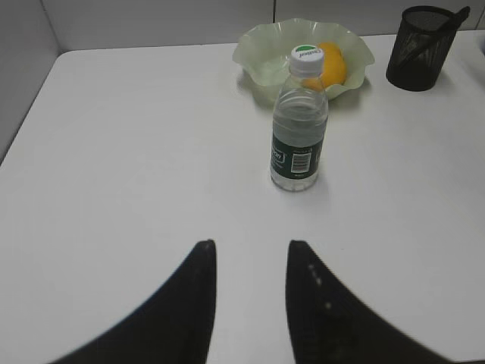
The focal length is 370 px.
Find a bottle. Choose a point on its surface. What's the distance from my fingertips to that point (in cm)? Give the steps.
Where the fingertips would meet: pixel (250, 279), depth ~ 12.0 cm
Bottle: pixel (299, 129), depth ~ 38.1 cm
Forward = object depth - fingertip depth = 38.1 - 12.0 = 26.1 cm
Right of the fingertips ~ 5.6 cm
Down from the fingertips ~ -7.6 cm
Distance = sqrt(forward**2 + right**2 + down**2) = sqrt(26.1**2 + 5.6**2 + (-7.6)**2) = 27.8 cm
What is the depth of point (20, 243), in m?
0.405
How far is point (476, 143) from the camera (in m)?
0.504
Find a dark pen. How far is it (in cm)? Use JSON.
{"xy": [446, 23], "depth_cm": 53.0}
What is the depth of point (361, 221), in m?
0.417
